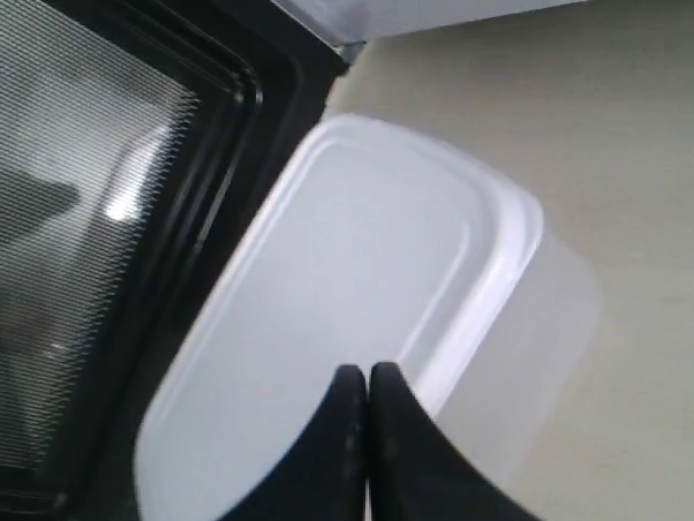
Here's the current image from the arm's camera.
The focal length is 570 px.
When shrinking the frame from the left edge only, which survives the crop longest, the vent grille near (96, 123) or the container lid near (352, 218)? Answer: The container lid
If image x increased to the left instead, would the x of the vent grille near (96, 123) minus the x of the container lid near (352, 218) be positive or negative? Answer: Positive
